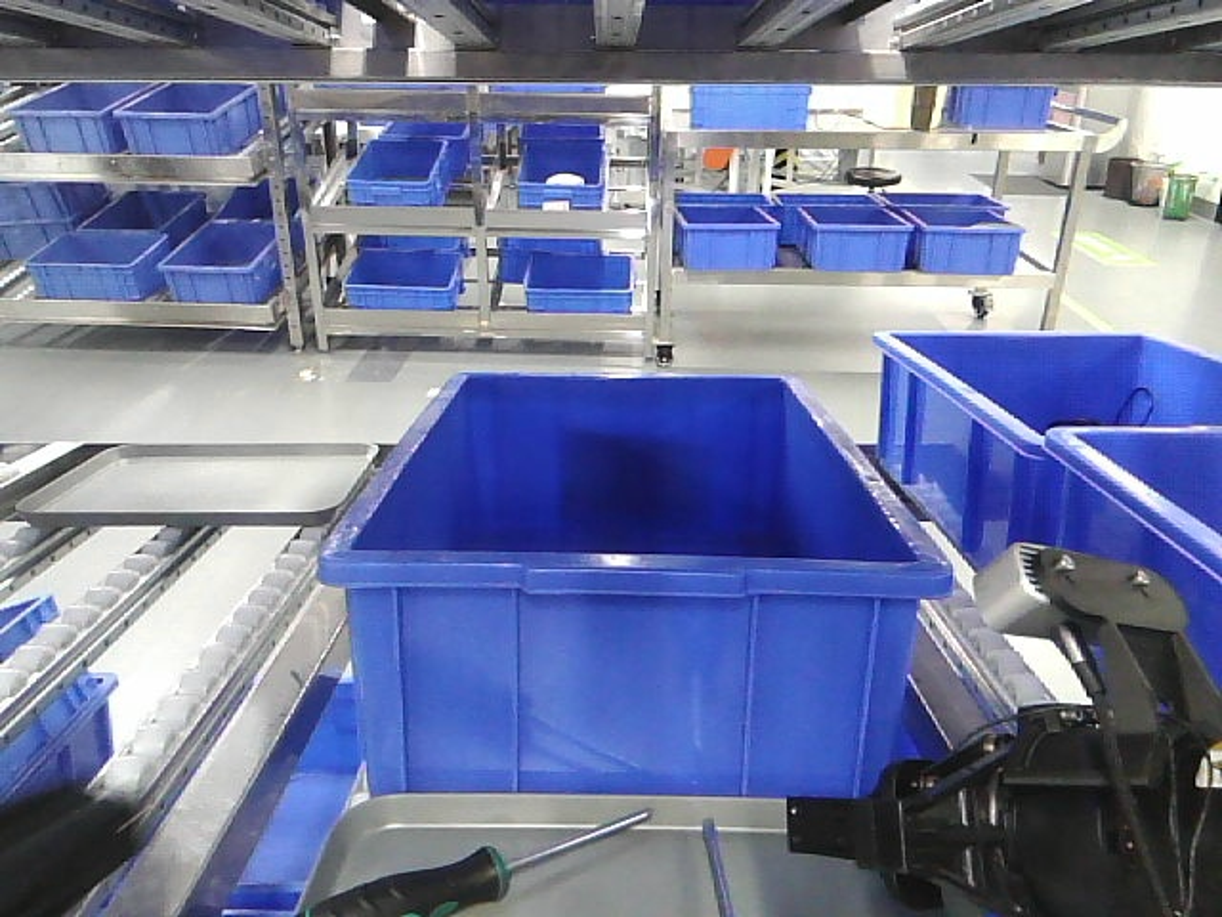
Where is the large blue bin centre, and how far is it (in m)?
(562, 583), 0.510 m
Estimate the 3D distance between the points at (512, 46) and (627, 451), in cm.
45.8
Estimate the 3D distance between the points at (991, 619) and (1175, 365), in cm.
96.6
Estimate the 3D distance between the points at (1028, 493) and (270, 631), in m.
0.67
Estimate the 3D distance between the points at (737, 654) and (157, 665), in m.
1.85
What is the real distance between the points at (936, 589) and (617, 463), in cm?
49.9
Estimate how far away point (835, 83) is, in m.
1.01
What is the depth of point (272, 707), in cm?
64.9
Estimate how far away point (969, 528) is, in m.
0.92
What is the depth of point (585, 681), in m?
0.55
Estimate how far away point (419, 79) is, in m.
1.01
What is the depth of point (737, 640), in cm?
54.1
